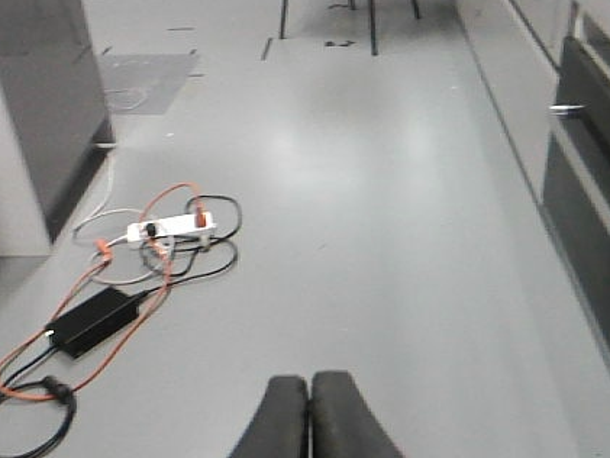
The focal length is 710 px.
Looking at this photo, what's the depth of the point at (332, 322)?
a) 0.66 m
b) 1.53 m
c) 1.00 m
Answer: b
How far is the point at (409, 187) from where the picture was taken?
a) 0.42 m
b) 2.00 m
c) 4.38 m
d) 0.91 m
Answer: b
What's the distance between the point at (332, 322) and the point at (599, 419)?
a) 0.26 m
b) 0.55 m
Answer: b
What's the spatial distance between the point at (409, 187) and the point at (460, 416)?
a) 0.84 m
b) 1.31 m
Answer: a
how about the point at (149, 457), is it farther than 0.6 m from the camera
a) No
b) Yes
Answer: b
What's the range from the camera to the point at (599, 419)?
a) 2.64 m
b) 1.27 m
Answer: b
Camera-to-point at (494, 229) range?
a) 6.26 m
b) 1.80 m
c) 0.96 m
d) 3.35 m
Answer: b
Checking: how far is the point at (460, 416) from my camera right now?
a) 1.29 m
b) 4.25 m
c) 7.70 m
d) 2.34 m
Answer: a
